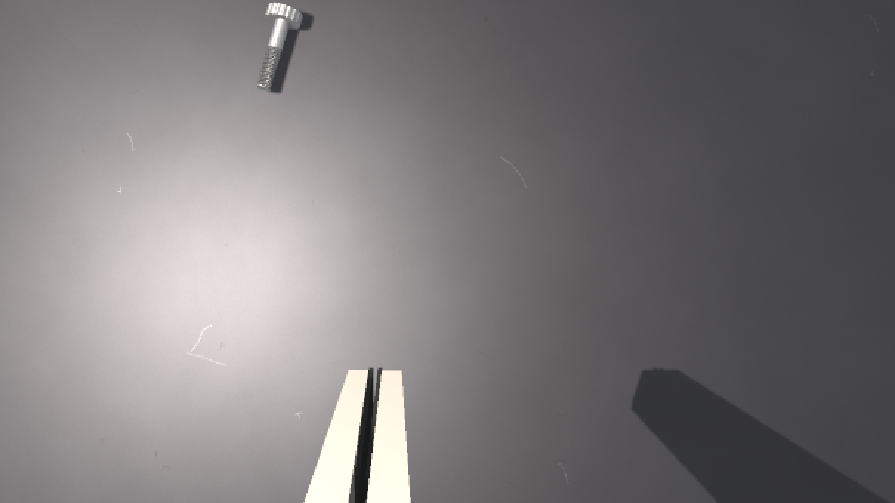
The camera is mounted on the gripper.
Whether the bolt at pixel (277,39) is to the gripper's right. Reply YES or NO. NO
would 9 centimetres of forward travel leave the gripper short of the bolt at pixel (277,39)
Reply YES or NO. YES
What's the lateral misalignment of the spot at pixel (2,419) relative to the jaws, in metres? left by 0.157
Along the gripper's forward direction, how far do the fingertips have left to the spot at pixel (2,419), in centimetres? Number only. 11.7
